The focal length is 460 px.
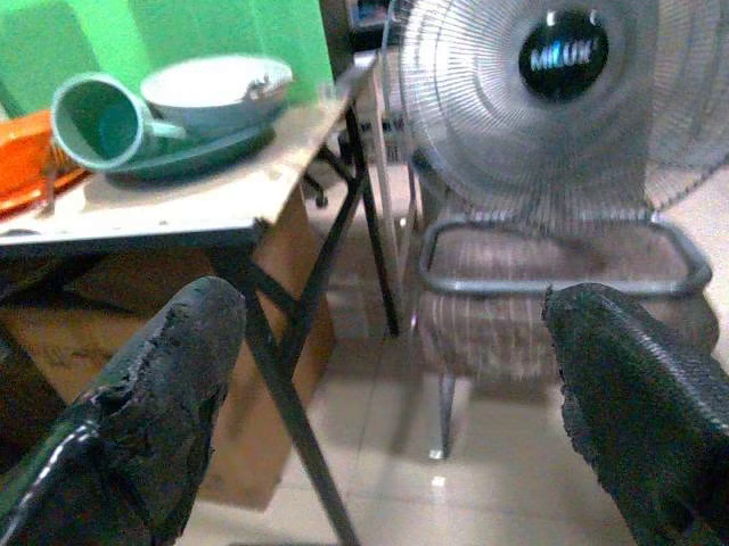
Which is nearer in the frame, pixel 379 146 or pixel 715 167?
pixel 715 167

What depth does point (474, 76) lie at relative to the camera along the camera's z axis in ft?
1.874

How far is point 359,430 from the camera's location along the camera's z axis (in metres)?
0.950

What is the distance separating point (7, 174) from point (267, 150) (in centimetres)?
27.8

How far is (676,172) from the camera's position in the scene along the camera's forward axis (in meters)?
0.566

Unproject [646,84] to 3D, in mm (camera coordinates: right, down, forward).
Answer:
(322, -211, 524)

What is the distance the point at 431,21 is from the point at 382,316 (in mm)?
762

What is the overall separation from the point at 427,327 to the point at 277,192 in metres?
0.356

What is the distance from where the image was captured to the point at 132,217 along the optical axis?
389 millimetres

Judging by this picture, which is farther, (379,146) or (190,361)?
(379,146)

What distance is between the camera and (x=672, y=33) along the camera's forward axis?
505mm

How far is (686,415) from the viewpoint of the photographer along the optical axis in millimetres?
59

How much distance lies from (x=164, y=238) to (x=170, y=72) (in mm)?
265

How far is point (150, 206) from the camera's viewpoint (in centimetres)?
40.3

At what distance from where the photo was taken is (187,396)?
2.79 inches

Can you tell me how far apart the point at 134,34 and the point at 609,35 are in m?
0.589

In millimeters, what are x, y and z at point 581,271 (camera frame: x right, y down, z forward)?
(301, 3, 639)

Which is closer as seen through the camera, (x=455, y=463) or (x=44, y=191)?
(x=44, y=191)

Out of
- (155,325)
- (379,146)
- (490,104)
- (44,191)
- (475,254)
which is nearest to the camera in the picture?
(155,325)

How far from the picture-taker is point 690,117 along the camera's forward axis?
537 mm

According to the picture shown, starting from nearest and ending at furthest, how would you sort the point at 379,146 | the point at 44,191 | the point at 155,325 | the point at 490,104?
the point at 155,325, the point at 44,191, the point at 490,104, the point at 379,146

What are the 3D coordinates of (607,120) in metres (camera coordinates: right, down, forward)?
(0.292, -0.179, 0.550)

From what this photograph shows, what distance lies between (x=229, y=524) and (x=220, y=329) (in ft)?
2.973
